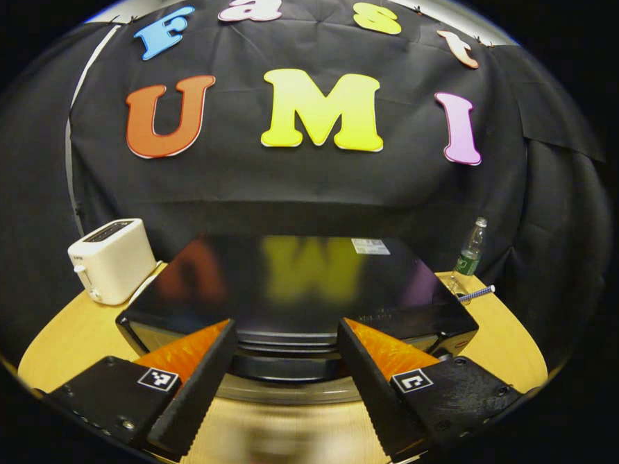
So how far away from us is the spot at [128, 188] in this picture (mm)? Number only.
482

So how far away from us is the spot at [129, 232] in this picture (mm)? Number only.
373

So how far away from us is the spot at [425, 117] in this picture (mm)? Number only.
502

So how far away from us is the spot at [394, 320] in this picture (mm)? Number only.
139

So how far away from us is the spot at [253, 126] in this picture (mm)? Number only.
493

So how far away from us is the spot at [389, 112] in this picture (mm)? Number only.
503

